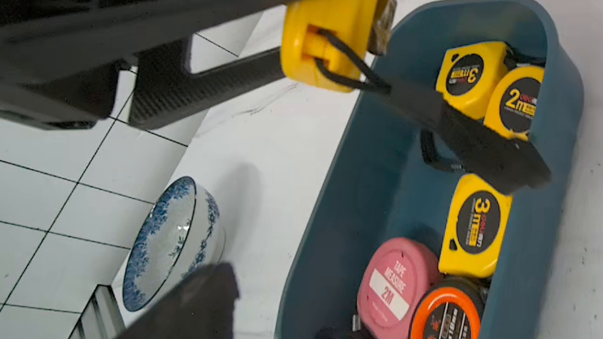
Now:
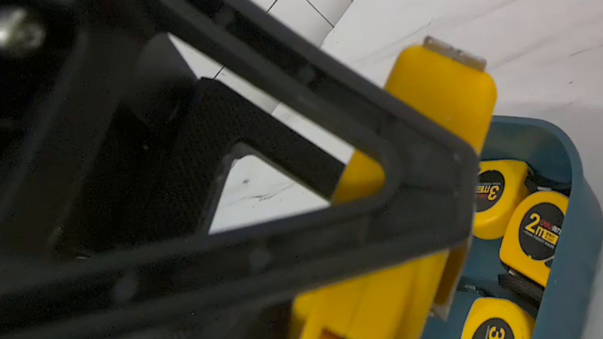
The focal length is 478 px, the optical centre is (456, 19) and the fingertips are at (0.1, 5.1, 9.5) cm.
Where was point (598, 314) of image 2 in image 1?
[581, 176]
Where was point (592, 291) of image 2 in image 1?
[574, 156]
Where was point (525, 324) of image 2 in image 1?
[508, 194]
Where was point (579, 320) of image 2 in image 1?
[563, 183]
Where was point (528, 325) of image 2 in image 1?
[511, 195]
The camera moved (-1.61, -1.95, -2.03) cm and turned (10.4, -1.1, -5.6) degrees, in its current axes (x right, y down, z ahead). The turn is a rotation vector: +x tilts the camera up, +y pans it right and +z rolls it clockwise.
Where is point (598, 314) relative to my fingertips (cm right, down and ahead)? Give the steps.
Match in image 1: (581, 176)
Lens distortion: small, but non-square pixels can throw off triangulation
Depth ≈ 29.2 cm
Right of the camera ≈ 8.7 cm
Down from the camera ≈ 16.8 cm
Offset = (right, down, depth) - fingertips = (8.7, 16.8, 29.2) - (0.1, 5.1, 9.5) = (8.6, 11.7, 19.7) cm
Between the fingers? no
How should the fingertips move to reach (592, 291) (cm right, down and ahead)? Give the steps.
Match in image 1: (574, 156)
Lens distortion: small, but non-square pixels can throw off triangulation
Depth ≈ 30.3 cm
Right of the camera ≈ 8.7 cm
Down from the camera ≈ 16.1 cm
Offset = (right, down, depth) - fingertips = (8.7, 16.1, 30.3) - (0.1, 5.1, 9.5) = (8.6, 11.0, 20.8) cm
Between the fingers? no
